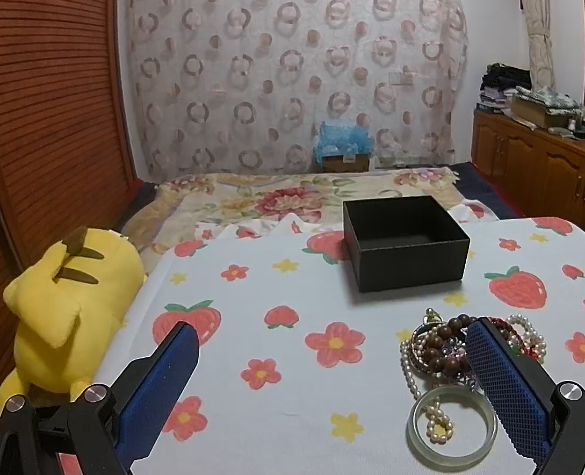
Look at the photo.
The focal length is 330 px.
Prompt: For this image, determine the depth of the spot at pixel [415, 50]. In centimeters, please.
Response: 182.6 centimeters or so.

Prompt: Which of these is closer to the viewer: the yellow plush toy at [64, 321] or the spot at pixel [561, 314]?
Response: The spot at pixel [561, 314] is nearer the lens.

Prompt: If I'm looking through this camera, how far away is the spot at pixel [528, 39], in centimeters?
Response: I'd estimate 151.1 centimeters.

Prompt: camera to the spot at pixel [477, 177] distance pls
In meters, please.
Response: Its depth is about 1.349 meters.

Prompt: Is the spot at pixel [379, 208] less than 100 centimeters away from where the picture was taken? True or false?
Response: true

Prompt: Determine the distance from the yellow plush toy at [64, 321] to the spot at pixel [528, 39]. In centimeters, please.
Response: About 267.8 centimeters, straight-line.

